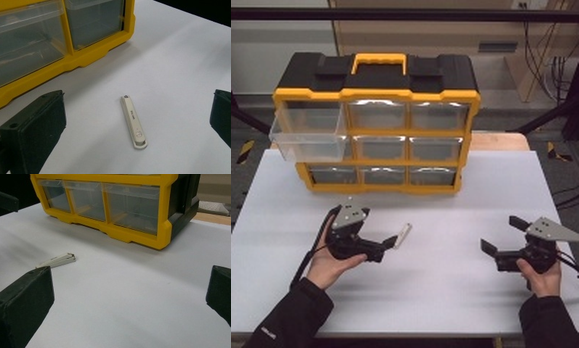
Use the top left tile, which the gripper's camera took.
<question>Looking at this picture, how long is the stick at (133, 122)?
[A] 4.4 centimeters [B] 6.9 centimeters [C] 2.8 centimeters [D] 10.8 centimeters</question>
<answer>B</answer>
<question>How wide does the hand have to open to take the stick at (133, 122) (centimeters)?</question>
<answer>1.5 centimeters</answer>
